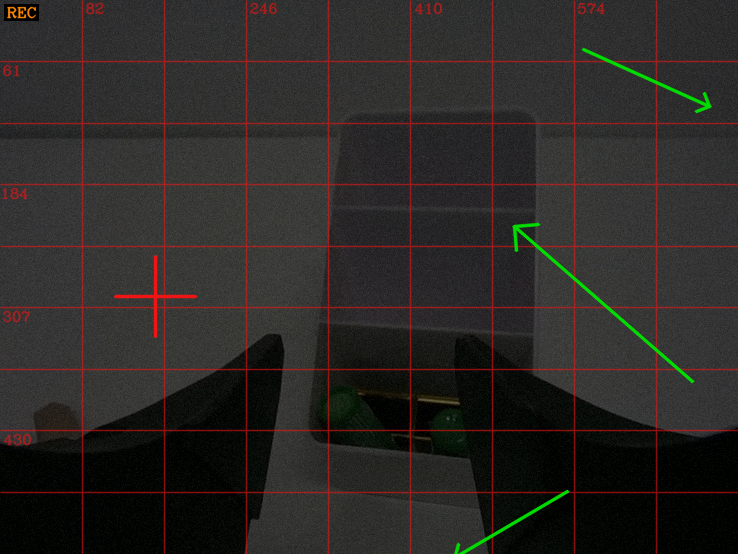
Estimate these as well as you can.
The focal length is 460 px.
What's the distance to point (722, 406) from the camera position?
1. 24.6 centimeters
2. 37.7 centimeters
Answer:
1
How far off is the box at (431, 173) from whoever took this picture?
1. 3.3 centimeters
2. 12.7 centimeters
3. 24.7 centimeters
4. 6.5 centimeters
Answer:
3
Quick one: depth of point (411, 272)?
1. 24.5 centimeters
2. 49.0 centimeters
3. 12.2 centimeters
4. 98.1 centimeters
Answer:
1
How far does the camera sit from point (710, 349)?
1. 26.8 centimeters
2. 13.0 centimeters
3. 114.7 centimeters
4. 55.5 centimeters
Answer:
1
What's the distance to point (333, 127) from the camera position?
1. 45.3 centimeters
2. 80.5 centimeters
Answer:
1
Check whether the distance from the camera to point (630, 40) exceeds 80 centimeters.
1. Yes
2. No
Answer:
2
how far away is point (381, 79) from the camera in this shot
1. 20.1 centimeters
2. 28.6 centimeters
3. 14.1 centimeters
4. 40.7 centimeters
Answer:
4
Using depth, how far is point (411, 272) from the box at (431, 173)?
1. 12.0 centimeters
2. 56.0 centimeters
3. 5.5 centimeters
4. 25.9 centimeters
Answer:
3
